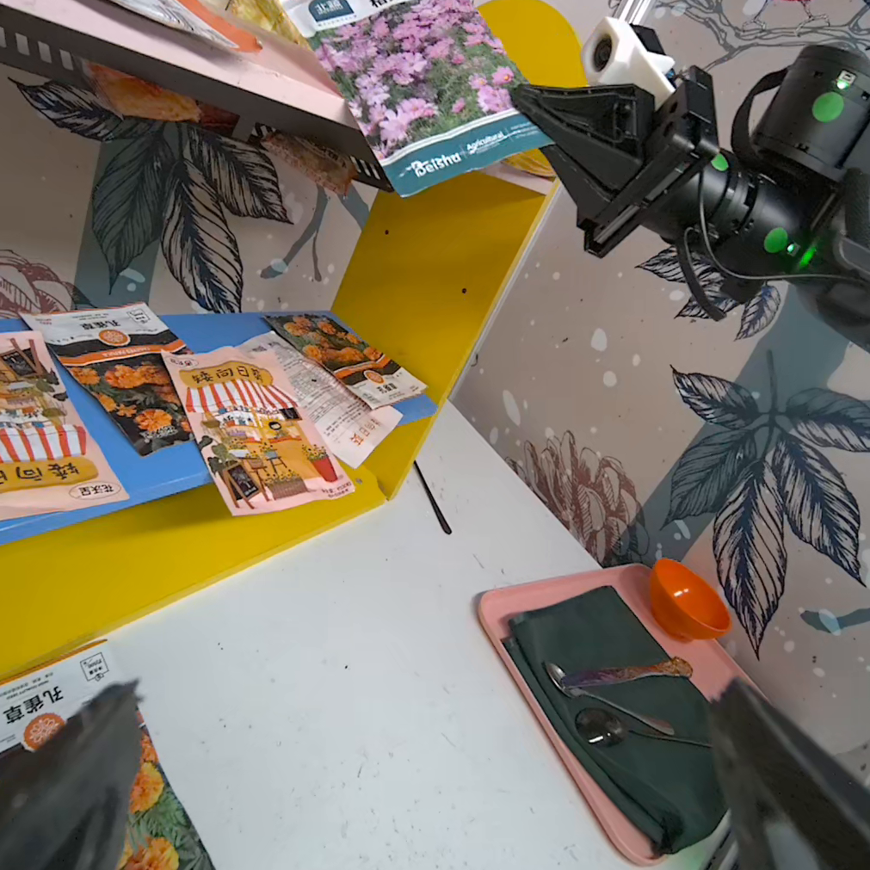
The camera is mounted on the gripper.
In the gripper's forward direction, the gap from the tips to the bag at <417, 63> measures 324 mm.
The TCP must translate sideways to align with the bag at <417, 63>, by 6 mm left.
For the fingers to point right at the bag at <417, 63>, the wrist-cam view says move up.
